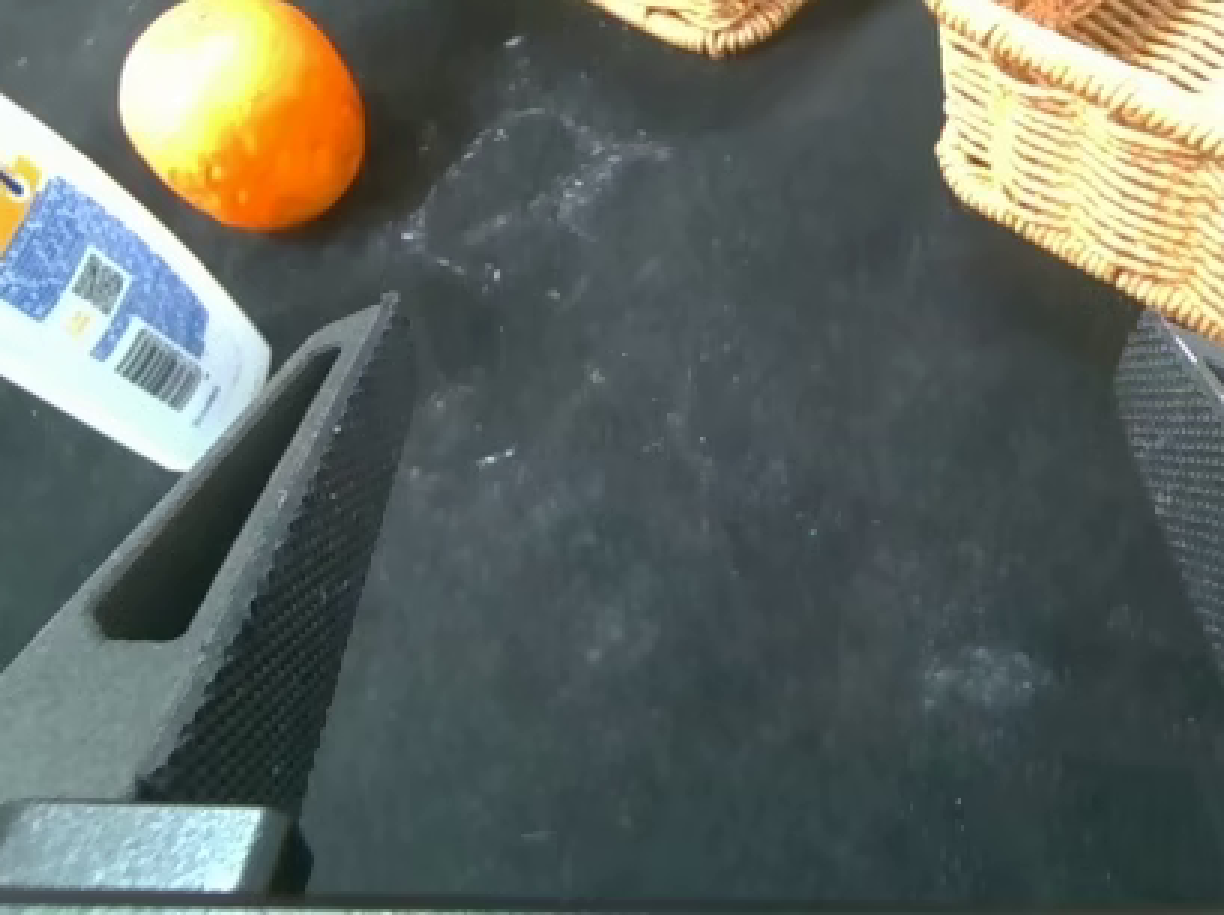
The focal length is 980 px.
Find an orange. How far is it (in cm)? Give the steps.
Pixel: (237, 97)
Edges: (169, 187), (324, 33)
Span in the image = √((324 − 169)² + (187 − 33)²) = 218 px
True span ≈ 7.1 cm
Distance from the camera = focal length × true span ÷ span in the image = 980 × 7.1 ÷ 218 = 31.9 cm
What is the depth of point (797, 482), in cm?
24.6
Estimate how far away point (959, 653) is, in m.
0.215
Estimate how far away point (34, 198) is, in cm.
24.2
